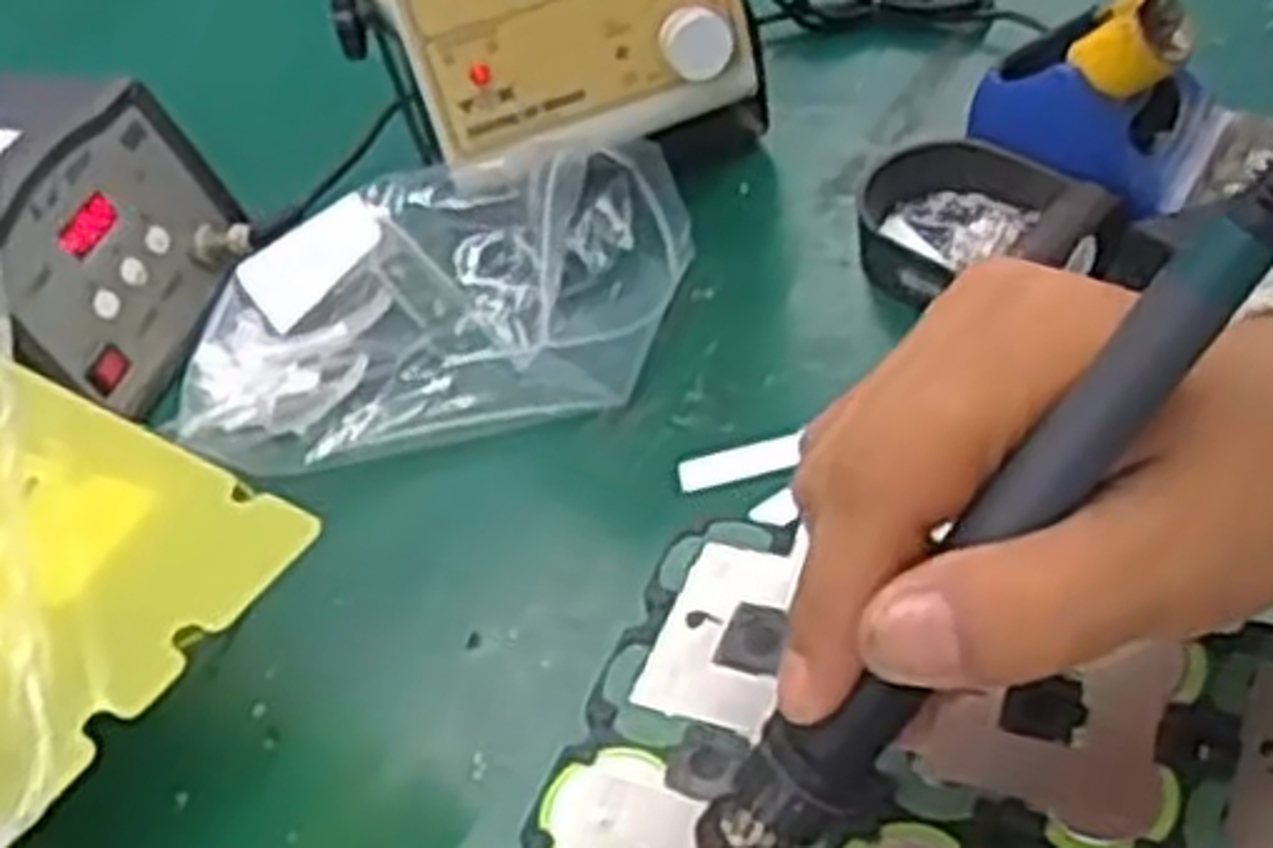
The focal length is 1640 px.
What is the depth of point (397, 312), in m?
0.640
